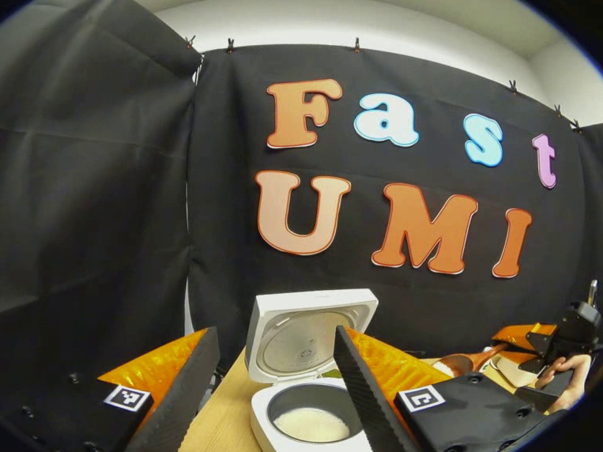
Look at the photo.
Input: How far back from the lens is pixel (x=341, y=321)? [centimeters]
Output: 43.5
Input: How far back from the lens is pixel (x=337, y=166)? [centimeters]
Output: 83.5
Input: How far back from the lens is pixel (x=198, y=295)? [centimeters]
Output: 94.7
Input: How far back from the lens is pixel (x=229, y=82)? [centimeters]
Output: 88.4
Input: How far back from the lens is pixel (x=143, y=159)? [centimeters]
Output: 64.5
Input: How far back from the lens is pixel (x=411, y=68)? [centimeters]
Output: 78.3
